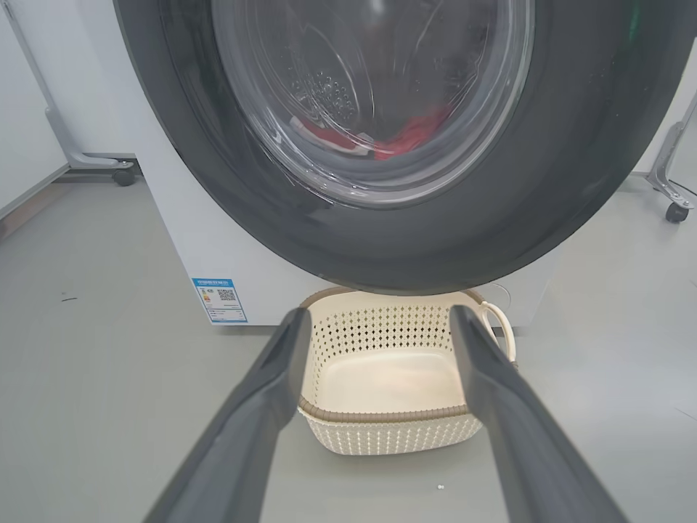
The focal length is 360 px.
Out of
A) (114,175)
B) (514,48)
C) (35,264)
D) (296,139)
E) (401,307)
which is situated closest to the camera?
(514,48)

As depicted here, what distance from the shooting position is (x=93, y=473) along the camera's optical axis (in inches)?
17.13

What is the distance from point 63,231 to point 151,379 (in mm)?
544

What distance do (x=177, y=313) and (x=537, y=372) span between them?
618mm

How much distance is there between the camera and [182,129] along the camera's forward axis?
1.218 ft

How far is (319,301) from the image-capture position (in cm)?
50.1

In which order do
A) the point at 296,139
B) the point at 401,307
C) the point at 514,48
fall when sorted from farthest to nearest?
1. the point at 401,307
2. the point at 296,139
3. the point at 514,48

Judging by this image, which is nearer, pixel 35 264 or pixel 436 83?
pixel 436 83

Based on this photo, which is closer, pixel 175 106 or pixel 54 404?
pixel 175 106

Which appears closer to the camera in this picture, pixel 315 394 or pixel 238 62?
pixel 238 62

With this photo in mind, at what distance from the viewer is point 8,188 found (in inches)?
34.20

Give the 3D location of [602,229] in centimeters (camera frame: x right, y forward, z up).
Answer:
(63.2, 83.9, 8.0)

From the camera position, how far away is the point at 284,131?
0.42m

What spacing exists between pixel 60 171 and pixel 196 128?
890 millimetres

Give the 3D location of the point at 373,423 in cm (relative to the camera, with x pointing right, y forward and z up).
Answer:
(2.5, 34.9, -16.3)

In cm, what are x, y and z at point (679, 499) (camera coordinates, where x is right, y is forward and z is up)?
(40.5, 37.5, -29.1)

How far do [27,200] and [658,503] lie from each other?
143.1 centimetres

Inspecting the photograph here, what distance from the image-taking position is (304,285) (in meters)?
0.54

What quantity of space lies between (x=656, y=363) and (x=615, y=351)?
0.210 ft

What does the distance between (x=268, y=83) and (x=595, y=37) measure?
0.32 meters

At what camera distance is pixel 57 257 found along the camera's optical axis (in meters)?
0.78

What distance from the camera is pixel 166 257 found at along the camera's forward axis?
30.72 inches

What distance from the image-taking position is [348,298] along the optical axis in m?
0.52
